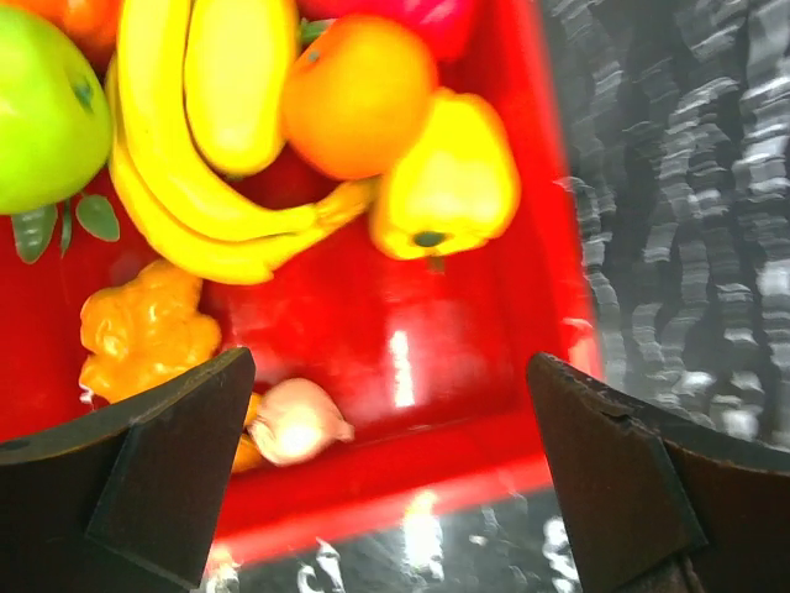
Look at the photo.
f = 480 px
Horizontal move in the image needed to bring the green apple to the yellow pepper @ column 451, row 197: right.
Measured along the camera's axes, the move that sends the green apple @ column 56, row 124 to where the red tray @ column 421, row 352 is comes to 6 inches right, 4 inches down and 5 inches forward.
The red tray @ column 421, row 352 is the target; the vertical direction the yellow pepper needs to travel in the image is down.
